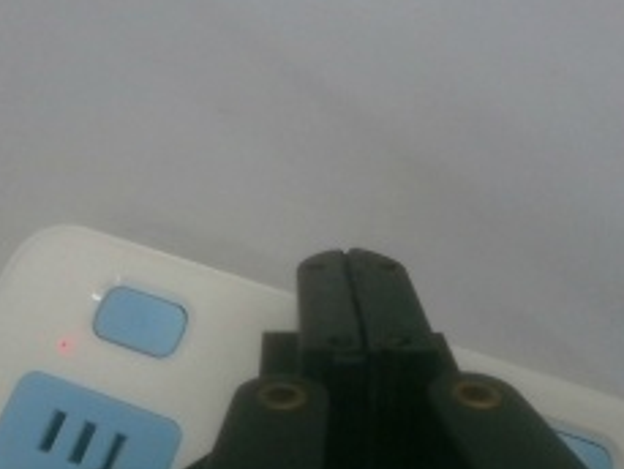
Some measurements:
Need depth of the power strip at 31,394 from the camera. 0.111 metres
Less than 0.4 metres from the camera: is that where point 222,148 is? yes
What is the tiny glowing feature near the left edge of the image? A small red light
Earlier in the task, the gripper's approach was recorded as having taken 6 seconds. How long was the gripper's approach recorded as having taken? The gripper's approach was recorded as having taken 6 seconds.
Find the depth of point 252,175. 0.167 metres
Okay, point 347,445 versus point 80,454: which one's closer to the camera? point 347,445
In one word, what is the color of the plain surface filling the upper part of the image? Grey
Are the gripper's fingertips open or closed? Closed
